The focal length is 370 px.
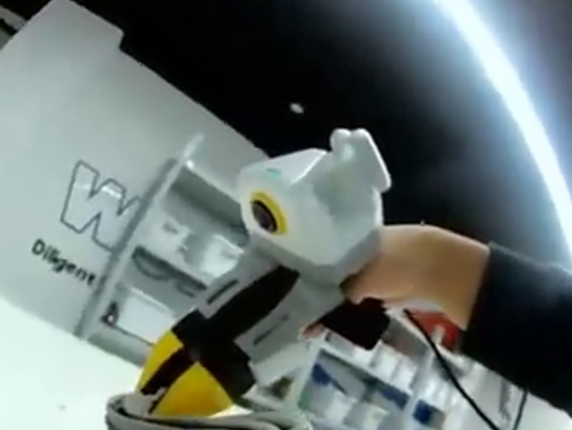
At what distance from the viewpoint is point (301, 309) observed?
216mm

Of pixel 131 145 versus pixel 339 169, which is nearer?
pixel 339 169

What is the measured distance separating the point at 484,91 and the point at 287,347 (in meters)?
2.787

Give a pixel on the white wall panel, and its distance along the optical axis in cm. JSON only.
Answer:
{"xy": [54, 167], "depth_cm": 233.5}

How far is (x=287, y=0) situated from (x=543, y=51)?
175.8 cm

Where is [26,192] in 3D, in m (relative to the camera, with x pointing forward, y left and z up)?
(2.193, 1.852, 0.256)

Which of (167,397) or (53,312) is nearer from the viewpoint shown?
(167,397)

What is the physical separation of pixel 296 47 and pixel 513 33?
1.607 metres

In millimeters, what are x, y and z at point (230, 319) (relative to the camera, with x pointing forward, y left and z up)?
(215, 34, -62)

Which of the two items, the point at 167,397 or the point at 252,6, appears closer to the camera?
the point at 167,397

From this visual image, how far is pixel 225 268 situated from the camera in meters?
2.299

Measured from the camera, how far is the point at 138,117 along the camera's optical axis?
2757 millimetres

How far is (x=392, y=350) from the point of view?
126.81 inches

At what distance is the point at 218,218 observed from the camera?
2985mm

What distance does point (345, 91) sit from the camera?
9.514 feet

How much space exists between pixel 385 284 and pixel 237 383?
119 mm

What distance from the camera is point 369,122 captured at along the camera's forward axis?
306.5 cm

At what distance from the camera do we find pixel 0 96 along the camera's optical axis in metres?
2.105
